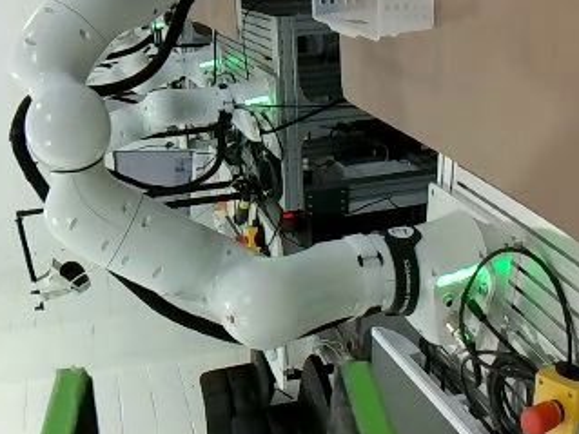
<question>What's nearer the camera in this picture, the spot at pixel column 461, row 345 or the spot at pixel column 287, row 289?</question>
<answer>The spot at pixel column 287, row 289.</answer>
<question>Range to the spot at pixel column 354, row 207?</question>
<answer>226.0 cm.</answer>
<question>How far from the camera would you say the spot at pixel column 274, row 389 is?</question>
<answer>301.3 cm.</answer>
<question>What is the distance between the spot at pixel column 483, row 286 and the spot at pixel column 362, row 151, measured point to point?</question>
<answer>165.9 cm.</answer>
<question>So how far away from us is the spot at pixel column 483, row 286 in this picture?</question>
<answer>90.3 cm.</answer>
